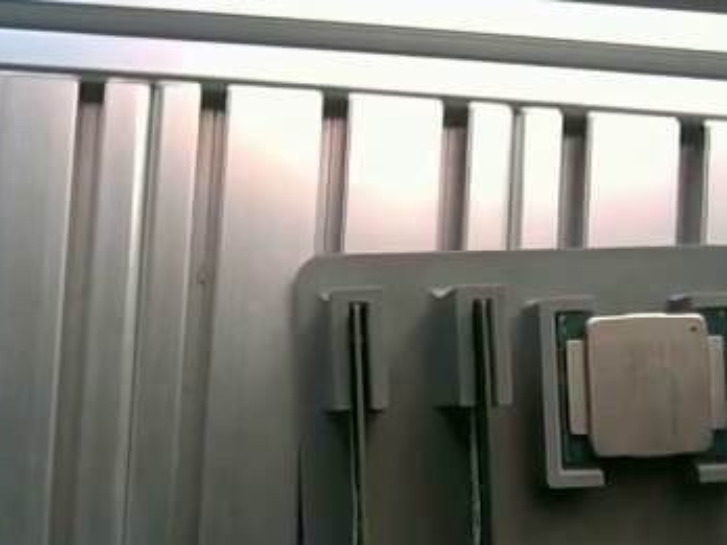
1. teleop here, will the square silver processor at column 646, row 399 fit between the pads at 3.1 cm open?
No
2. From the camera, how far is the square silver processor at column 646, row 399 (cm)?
24.7 cm
